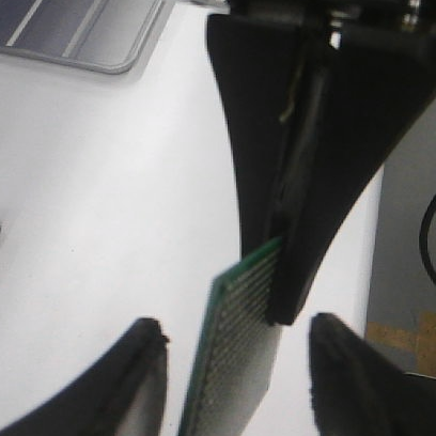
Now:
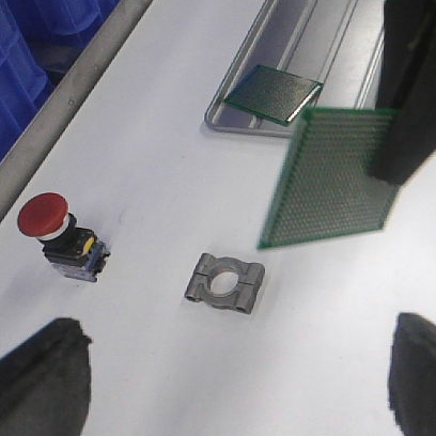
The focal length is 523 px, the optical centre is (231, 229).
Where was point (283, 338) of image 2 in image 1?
[13, 313]
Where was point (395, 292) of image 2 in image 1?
[155, 256]
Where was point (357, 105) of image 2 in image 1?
[141, 33]
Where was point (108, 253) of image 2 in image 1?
out of view
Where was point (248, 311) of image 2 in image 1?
out of view
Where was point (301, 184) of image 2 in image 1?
moved
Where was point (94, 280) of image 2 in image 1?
out of view
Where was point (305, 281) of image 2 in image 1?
[51, 242]
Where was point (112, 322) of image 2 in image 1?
out of view
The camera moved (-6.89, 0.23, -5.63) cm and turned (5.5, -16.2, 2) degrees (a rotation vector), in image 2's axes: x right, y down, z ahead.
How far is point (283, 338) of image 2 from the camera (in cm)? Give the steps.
In image 1: (13, 313)
Lens distortion: small
With the camera's turn undone = (13, 313) rotated by (-5.5, 16.2, -2) degrees = (173, 363)
Disparity in x = 173 - 283 = -110 px
Pixels from centre = 173 - 231 = -58 px
Depth = (focal length * move right - pixels from centre * move ahead) / disparity = (523 * (-6.89) - (-58) * (-5.63)) / (-110) = (-3603.47 - 326.54) / (-110) = -3930.01 / (-110) = 35.7 cm
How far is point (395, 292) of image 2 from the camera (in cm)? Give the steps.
In image 1: (155, 256)
Lens distortion: small
With the camera's turn undone = (155, 256) rotated by (-5.5, 16.2, -2) degrees = (306, 307)
Disparity in x = 306 - 395 = -89 px
Pixels from centre = 306 - 231 = 75 px
Depth = (focal length * move right - pixels from centre * move ahead) / disparity = (523 * (-6.89) - 75 * (-5.63)) / (-89) = (-3603.47 - (-422.25)) / (-89) = -3181.22 / (-89) = 35.7 cm
